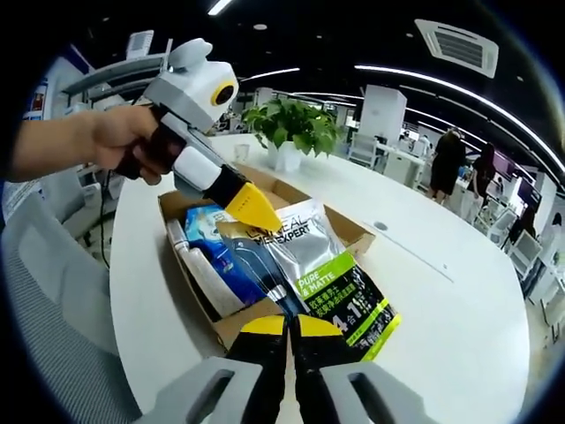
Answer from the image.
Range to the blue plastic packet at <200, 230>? 12.5 inches
